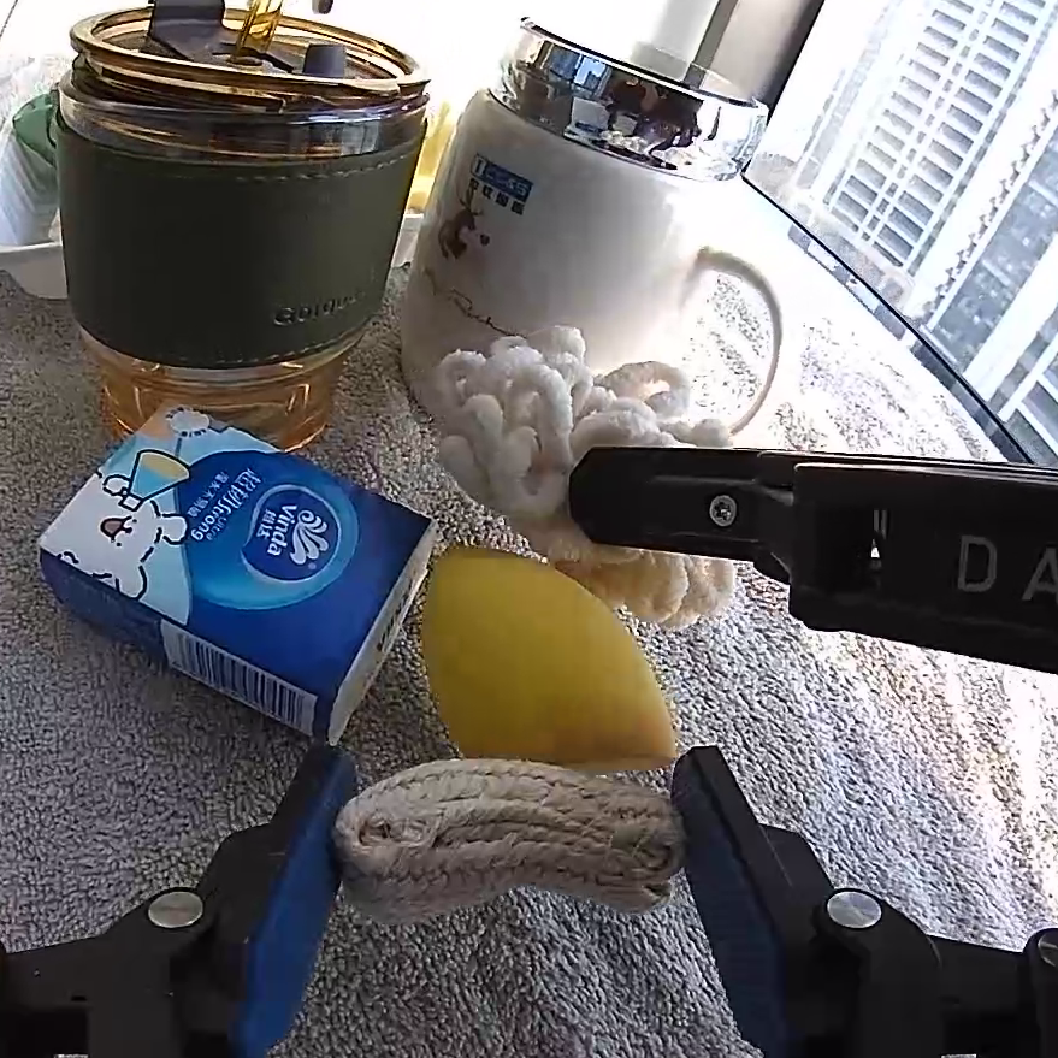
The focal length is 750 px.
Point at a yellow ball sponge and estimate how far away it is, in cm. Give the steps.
Pixel: (532, 668)
Endpoints: (421, 647), (651, 670)
Size in pixels = √((651 - 421)² + (670 - 647)²) = 231 px
True size ≈ 4.6 cm
Depth = focal length × true size / size in pixels = 750 × 4.6 / 231 = 14.9 cm
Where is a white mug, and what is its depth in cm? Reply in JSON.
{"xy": [547, 228], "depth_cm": 17.1}
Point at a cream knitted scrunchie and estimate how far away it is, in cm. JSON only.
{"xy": [459, 831], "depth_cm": 10.4}
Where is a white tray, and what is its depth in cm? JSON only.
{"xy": [11, 212], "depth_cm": 21.9}
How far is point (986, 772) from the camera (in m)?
0.20
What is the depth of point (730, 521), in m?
0.12
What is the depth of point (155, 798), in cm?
13.3
